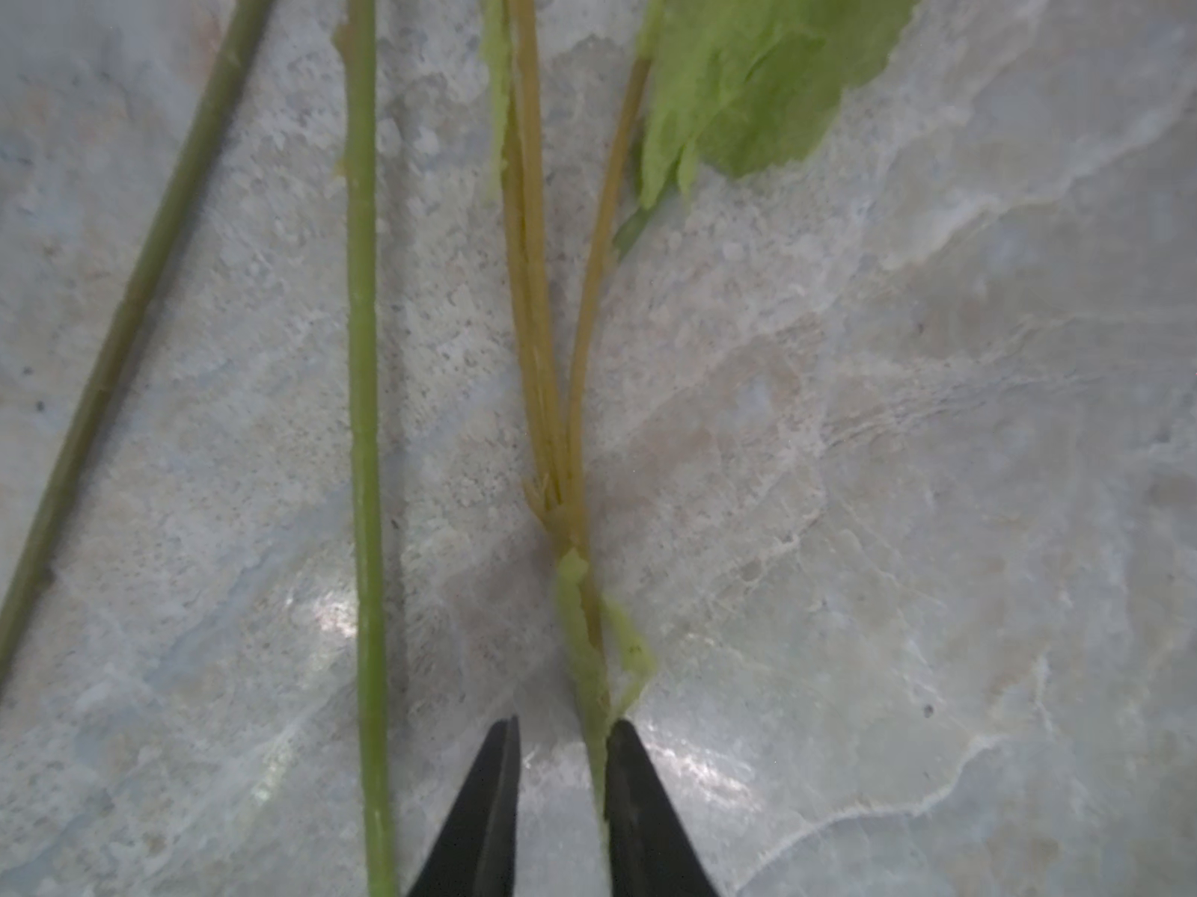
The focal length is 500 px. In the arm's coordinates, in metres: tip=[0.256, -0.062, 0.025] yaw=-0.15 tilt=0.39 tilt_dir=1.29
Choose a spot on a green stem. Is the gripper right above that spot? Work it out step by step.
Green stem: pixel (231, 76)
Spot straight below the gripper: (553, 706)
Gap right in the picture ≈ -0.058 m
Gap up in the picture ≈ 0.116 m
Picture right, in the arm's axes = (cos(yaw), sin(yaw)) = (cos(-0.15), sin(-0.15)) = (0.989, -0.149)
Picture up, in the arm's axes = (-sin(yaw), cos(yaw)) = (0.149, 0.989)
Move = gap right × picture right + gap up × picture up = -0.058 × (0.989, -0.149) + 0.116 × (0.149, 0.989) = (-0.040, 0.123) m
Goal = tip + move = (0.256, -0.062) + (-0.040, 0.123) = (0.216, 0.061) m
Distance to move = √((-0.040)² + 0.123²) = 0.129 m
Lined up (within 0.02 m)? 0.129 ≥ 0.02, so no
